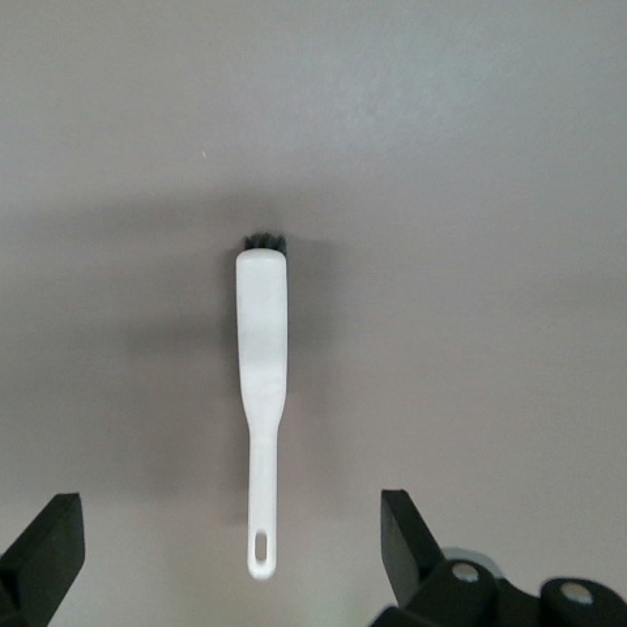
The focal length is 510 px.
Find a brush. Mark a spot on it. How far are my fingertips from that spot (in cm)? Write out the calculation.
Where the fingertips would meet: pixel (232, 499), depth ≈ 16.4 cm
Brush: pixel (263, 392), depth ≈ 41.7 cm
Ahead = object depth - fingertip depth = 41.7 - 16.4 = 25.3 cm
Right of the fingertips ≈ 0.9 cm
Down from the fingertips ≈ 0.4 cm
Total distance = √(ahead² + right² + down²) = √(25.3² + 0.9² + 0.4²) = 25.3 cm
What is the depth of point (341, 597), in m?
0.540
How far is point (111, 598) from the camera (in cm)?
56.1
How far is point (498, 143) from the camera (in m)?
0.381
